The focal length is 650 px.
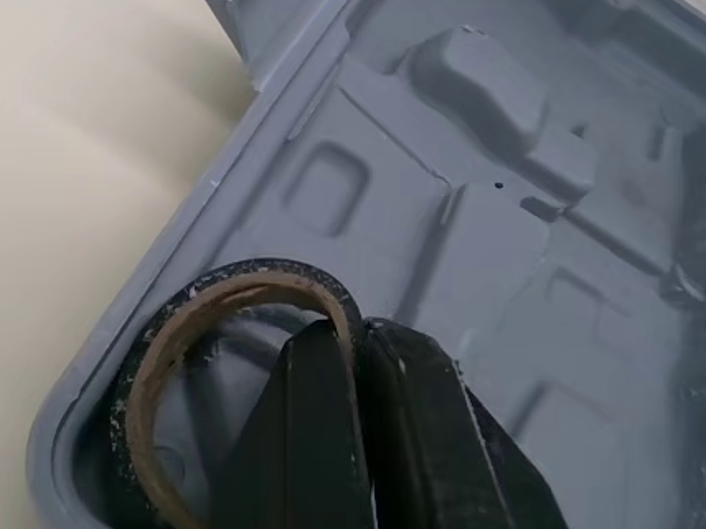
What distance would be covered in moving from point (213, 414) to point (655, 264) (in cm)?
11.3

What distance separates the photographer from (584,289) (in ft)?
0.495

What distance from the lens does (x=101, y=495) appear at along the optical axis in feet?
0.273

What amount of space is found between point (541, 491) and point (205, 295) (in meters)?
0.053

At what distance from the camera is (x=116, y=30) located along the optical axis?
0.455 feet

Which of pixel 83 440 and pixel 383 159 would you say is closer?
pixel 83 440

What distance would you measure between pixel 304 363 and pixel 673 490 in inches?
3.61

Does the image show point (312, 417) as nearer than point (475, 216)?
Yes

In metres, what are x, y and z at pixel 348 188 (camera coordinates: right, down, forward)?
(-0.001, -0.015, 0.134)

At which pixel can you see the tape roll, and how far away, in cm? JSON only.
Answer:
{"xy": [137, 404], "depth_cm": 8.5}

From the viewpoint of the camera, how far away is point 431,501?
0.061 m

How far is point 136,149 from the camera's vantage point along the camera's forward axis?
0.127m

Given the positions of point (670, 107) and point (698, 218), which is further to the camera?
point (670, 107)

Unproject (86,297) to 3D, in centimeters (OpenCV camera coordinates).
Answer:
(-4.6, 0.6, 10.9)

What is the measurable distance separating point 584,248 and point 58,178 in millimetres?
116

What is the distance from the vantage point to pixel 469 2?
184 millimetres

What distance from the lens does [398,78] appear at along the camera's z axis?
15.1 centimetres

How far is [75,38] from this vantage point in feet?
0.438
